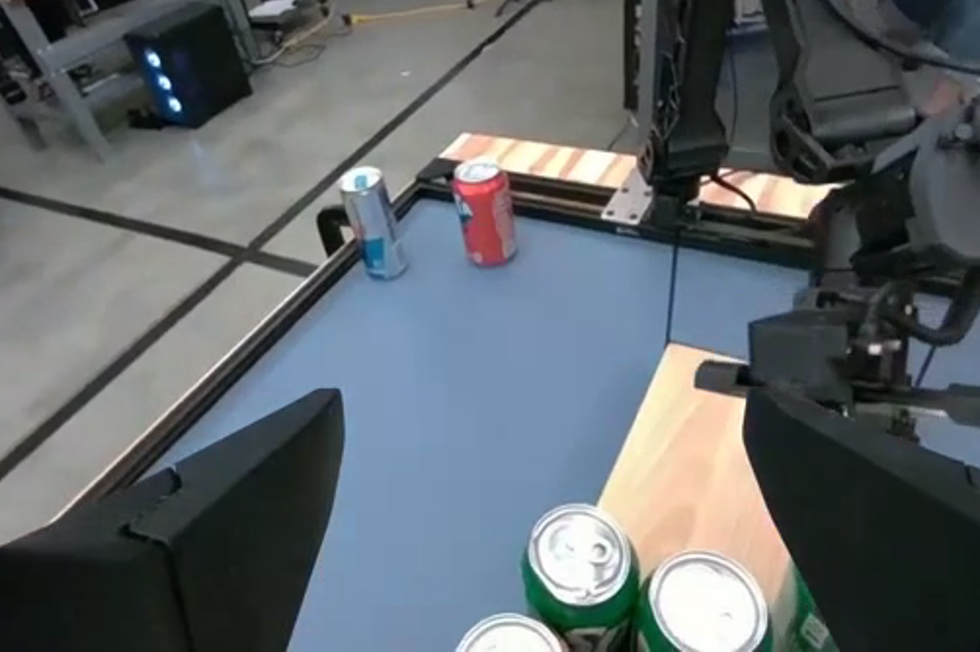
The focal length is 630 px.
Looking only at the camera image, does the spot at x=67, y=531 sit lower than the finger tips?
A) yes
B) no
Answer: A
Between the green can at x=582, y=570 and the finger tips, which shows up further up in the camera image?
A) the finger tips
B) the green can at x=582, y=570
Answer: A
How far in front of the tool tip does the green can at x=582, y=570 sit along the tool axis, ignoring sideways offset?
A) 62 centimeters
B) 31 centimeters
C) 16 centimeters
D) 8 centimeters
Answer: C
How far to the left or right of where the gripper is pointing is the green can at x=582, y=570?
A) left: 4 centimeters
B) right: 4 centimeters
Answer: B
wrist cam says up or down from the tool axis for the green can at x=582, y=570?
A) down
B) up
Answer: A
